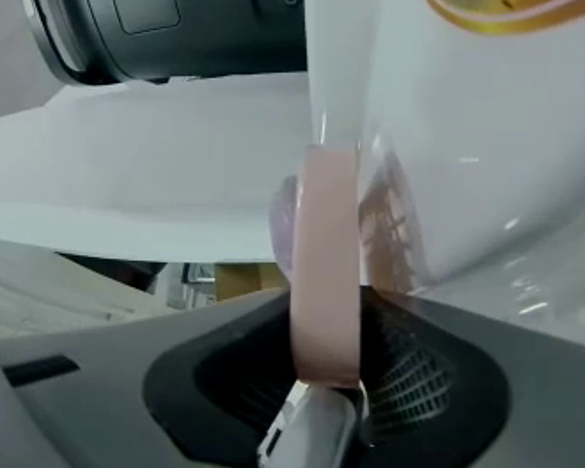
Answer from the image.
From the camera's viewpoint, the closer of the pink strip at (327,240) and the point at (252,132) is the pink strip at (327,240).
The z-distance from the camera to the point at (332,316) is 9 cm.
The distance between the lens and the point at (348,261) is 10 cm.
